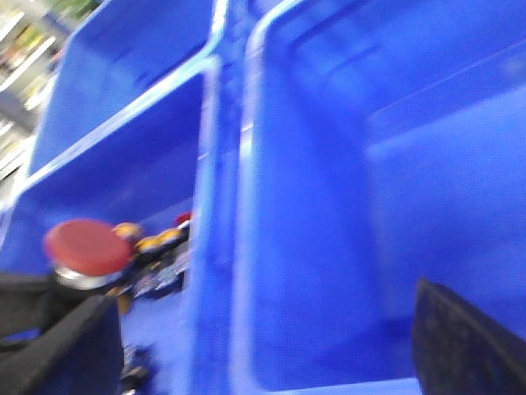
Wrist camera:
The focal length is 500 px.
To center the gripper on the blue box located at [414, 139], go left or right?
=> right
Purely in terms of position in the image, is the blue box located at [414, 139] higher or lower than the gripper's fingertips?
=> higher
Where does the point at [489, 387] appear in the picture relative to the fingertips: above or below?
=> below
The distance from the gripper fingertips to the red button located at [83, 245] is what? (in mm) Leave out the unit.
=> 144
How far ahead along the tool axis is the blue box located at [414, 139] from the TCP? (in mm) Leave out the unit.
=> 341
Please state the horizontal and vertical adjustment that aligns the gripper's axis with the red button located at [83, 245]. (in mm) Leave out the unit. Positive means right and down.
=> (-83, 36)
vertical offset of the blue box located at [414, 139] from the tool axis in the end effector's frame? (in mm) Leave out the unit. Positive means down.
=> 46
